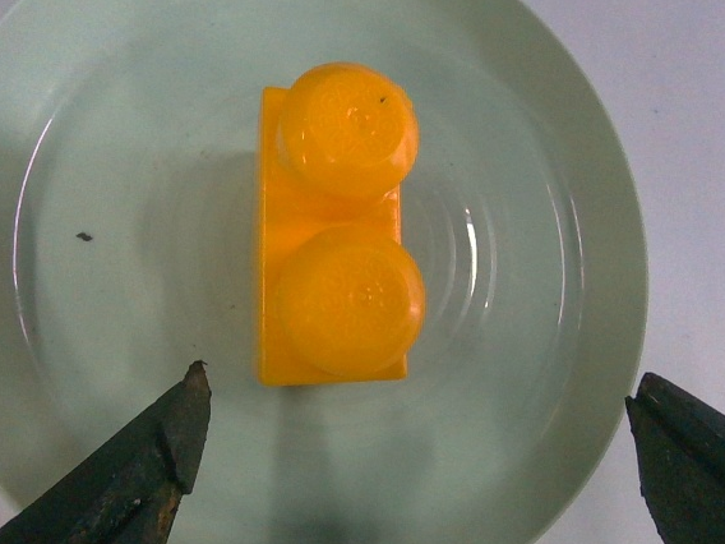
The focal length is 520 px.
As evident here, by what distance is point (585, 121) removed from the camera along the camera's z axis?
0.163 meters

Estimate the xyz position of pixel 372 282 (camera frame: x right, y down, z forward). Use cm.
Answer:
(0.2, 0.2, 8.7)

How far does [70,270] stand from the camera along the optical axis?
124mm

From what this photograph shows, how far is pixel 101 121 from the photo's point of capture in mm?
130

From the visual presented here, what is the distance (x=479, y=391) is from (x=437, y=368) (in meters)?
0.014

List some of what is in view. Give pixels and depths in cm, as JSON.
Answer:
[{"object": "pale green plate", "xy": [564, 222], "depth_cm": 16.1}, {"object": "yellow block", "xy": [336, 235], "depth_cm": 9.0}]

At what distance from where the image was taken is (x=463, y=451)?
5.60 inches

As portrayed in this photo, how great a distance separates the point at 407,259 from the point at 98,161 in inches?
3.38

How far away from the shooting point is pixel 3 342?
118 mm

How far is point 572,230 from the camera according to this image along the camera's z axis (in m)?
0.161

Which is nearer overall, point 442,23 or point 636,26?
point 442,23

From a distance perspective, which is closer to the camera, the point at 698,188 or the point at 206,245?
the point at 206,245

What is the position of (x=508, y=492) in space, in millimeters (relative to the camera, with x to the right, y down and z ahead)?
(40, 61, 139)

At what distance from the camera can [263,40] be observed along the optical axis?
147 mm

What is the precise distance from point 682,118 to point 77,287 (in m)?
0.206

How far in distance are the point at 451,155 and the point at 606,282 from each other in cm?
6.3

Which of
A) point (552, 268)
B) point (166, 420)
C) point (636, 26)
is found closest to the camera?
point (166, 420)

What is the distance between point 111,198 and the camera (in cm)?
13.0
